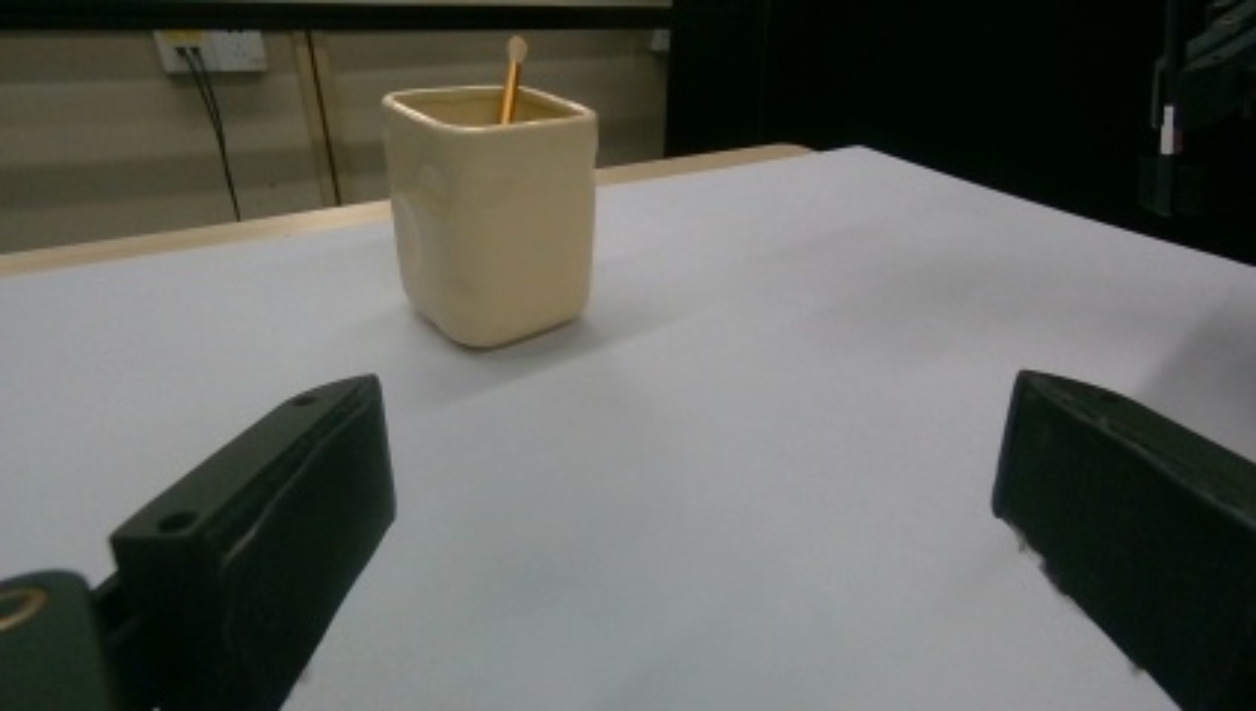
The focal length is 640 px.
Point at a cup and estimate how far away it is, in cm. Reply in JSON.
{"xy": [493, 208], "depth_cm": 28.0}
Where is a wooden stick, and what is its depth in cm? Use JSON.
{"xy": [510, 75], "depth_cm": 33.5}
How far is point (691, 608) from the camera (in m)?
0.206
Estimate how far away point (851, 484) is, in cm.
26.0
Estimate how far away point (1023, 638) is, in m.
0.205
